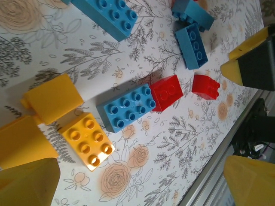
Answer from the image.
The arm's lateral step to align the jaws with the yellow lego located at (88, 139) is 2 in to the left.
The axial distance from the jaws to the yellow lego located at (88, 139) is 2 in.
